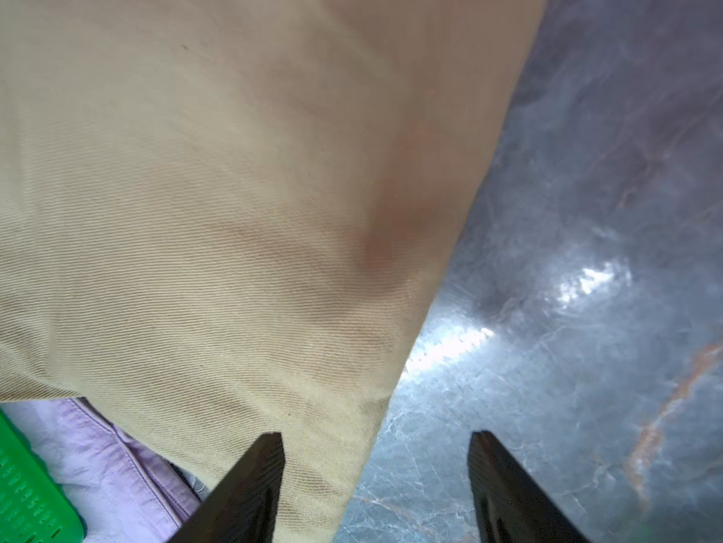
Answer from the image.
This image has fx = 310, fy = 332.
Operator: What depth would a depth sensor at the camera report for the green basket at <0, 510>? No need to be exact.
Robot: Around 9 inches.
Operator: Using the camera on my hand, how far up or down is the green basket at <0, 510> from where I point? No need to be exact.
Robot: 6 inches down.
Operator: How much do the fingers need to go left or right to get in line with the green basket at <0, 510>? No need to be exact.
Robot: 10 inches left.
